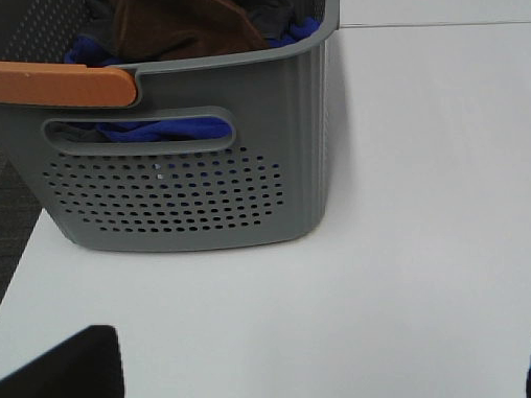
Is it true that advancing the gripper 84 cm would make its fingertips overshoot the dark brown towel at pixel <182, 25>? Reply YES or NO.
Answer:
YES
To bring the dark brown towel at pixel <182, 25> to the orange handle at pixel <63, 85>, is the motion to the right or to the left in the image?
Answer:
left
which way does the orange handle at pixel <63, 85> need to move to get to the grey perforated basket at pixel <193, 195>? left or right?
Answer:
right
